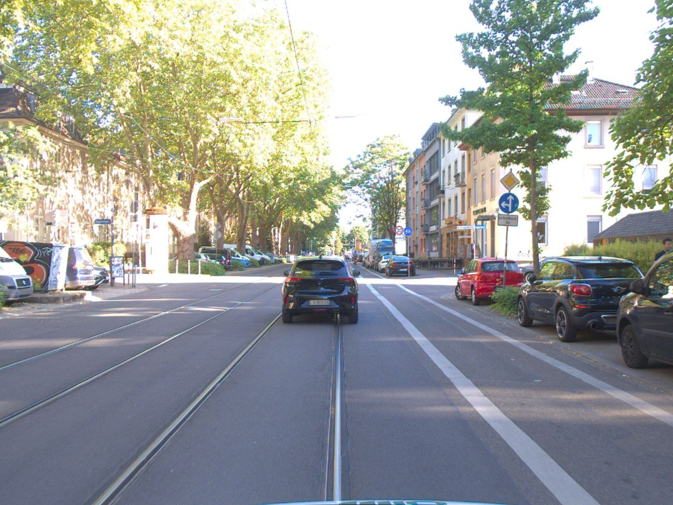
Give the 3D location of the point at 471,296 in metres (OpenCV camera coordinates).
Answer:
(4.37, 1.37, 21.87)

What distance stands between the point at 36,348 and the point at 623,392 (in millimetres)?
9205

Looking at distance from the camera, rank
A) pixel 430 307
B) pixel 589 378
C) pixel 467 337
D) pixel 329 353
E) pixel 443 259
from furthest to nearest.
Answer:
pixel 443 259 → pixel 430 307 → pixel 467 337 → pixel 329 353 → pixel 589 378

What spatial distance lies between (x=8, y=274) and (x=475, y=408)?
655 inches

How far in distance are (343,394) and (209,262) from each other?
45408mm

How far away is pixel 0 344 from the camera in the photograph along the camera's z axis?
12201mm

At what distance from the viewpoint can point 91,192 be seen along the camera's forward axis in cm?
6207

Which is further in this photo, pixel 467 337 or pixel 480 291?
pixel 480 291

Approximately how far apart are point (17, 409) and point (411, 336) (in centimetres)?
773

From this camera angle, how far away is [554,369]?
9512mm

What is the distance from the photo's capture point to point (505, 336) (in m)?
13.5

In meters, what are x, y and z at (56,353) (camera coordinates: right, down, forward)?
(-4.44, 1.52, 10.91)

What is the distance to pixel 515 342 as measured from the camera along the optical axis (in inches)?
494

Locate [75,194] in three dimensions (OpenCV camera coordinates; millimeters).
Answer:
(-22172, -4698, 58385)

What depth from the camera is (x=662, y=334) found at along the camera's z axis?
348 inches

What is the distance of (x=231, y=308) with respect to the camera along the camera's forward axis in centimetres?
2009

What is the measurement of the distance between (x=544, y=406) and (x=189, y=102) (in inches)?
1544

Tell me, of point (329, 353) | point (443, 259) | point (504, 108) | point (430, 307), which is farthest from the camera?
point (443, 259)

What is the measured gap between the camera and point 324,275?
47.1 feet

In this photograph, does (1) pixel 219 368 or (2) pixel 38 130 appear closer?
(1) pixel 219 368

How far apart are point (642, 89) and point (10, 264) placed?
60.6 feet

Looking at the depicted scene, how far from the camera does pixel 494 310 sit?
19242 millimetres

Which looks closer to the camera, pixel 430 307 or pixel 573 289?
pixel 573 289
